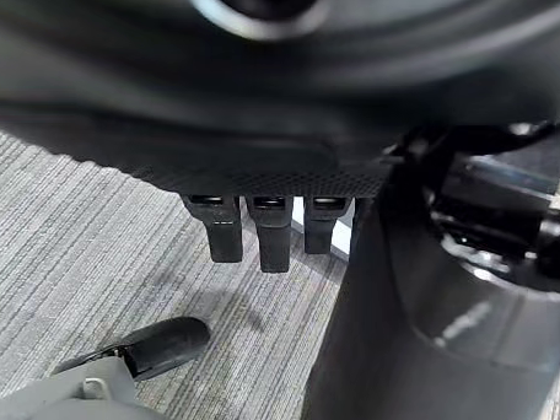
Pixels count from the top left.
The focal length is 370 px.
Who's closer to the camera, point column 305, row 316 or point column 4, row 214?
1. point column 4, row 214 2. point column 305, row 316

1.

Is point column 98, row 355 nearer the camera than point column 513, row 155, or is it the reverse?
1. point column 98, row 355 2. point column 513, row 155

2.

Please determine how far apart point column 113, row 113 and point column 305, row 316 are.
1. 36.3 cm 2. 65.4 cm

2.

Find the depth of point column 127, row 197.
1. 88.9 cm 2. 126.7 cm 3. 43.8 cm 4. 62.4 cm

4.

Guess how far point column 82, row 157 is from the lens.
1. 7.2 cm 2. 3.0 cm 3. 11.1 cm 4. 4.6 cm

1.

